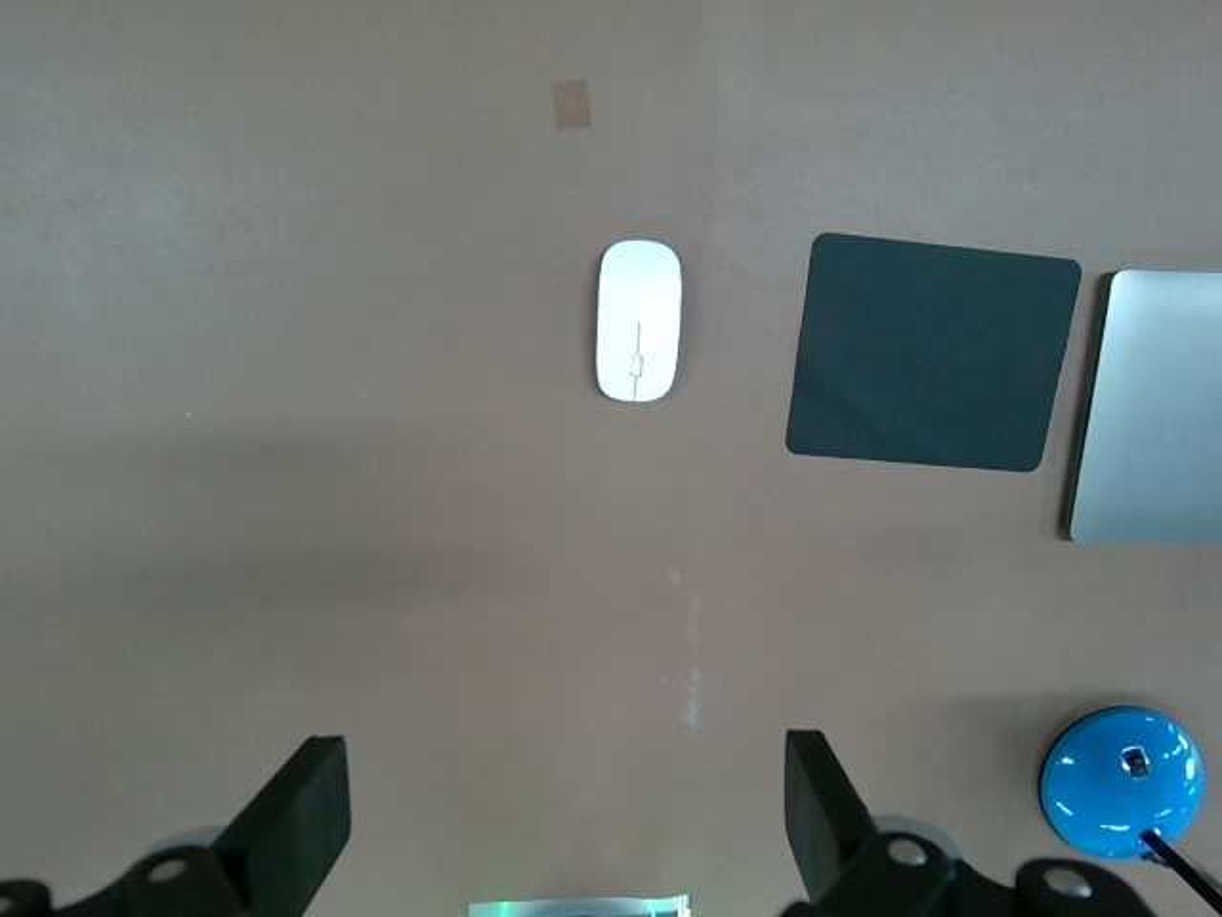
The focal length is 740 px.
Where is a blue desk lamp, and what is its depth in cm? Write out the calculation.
Location: (1121, 784)
Edges: (1123, 859), (1181, 726)
Size in the image = sqrt((1181 - 1123)^2 + (859 - 726)^2) = 145 px
Physical size ≈ 12.8 cm
Depth = focal length * physical size / size in the image = 740 * 12.8 / 145 = 65.3 cm
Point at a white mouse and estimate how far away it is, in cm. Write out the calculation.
Location: (638, 277)
Edges: (636, 402), (641, 241)
Size in the image = sqrt((641 - 636)^2 + (402 - 241)^2) = 161 px
Physical size ≈ 11.3 cm
Depth = focal length * physical size / size in the image = 740 * 11.3 / 161 = 51.9 cm
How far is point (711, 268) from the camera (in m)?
0.530
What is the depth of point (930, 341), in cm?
55.2
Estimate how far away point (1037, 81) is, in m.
0.516
